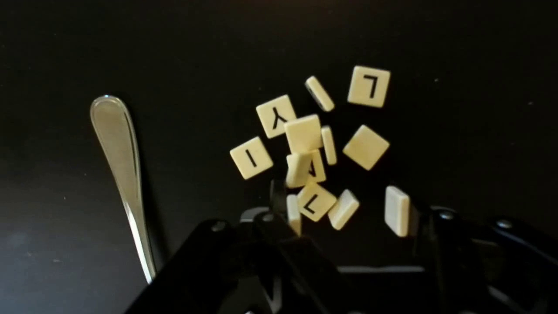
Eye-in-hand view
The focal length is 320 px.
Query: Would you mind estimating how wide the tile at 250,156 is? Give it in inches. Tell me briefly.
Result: The tile at 250,156 has a width of 0.7 in.
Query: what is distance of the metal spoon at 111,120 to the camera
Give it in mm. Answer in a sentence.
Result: The metal spoon at 111,120 is at a depth of 184 mm.
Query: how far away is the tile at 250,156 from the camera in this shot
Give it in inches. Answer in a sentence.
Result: Seen from the camera, the tile at 250,156 lies at a depth of 7.1 in.
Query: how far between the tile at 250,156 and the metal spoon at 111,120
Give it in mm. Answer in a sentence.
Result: Measured in 3D, the distance from the tile at 250,156 to the metal spoon at 111,120 is 83 mm.
